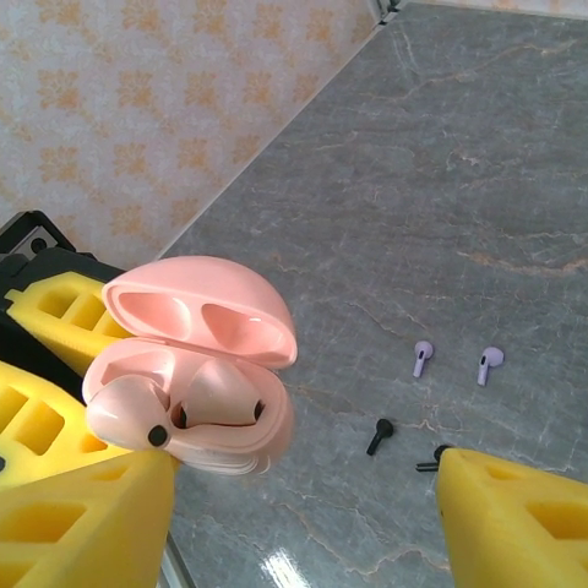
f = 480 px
If the camera had to face the earbud near (491, 358) squarely, which way would it rotate, left or right? Answer: Right
After a top-bottom mirror of this image, would the earbud near (491, 358) sit in the left or right half? Answer: Right
